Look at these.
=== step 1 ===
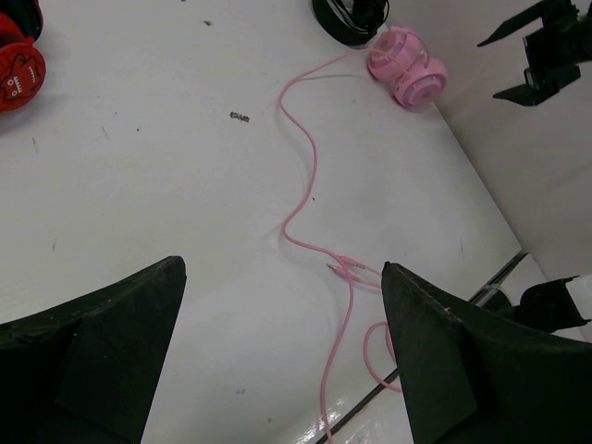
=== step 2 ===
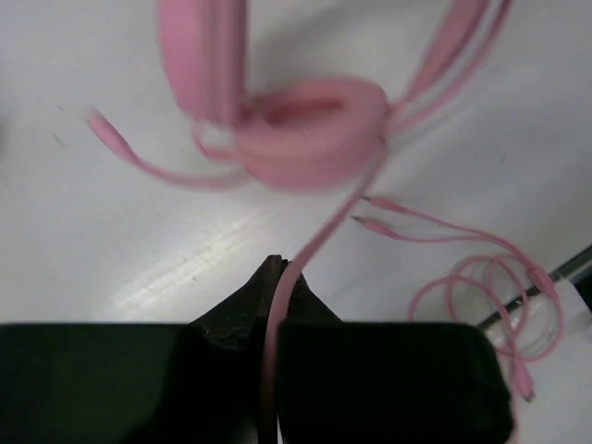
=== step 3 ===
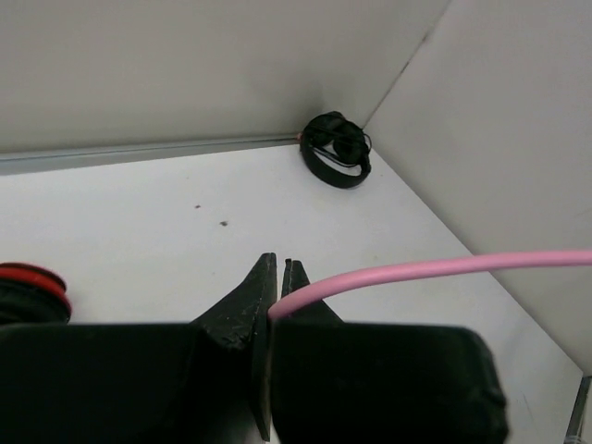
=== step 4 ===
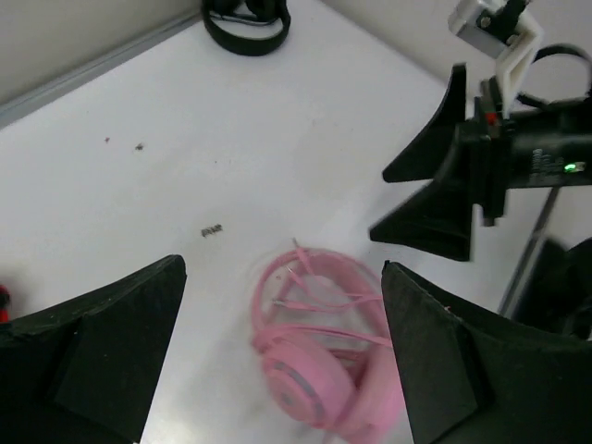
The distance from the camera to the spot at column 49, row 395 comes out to 0.069 m.
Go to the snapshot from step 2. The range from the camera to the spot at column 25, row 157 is 0.352 m.
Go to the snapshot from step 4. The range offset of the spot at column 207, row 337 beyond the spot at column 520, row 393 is 0.371 m.
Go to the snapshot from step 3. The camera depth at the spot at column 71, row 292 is 0.380 m.
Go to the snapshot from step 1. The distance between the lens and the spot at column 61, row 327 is 0.074 m.
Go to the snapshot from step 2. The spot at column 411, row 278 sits 0.353 m from the camera.
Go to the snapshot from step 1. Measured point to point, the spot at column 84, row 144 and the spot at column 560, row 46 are 0.613 m apart.
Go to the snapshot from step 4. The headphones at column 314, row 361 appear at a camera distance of 0.345 m.
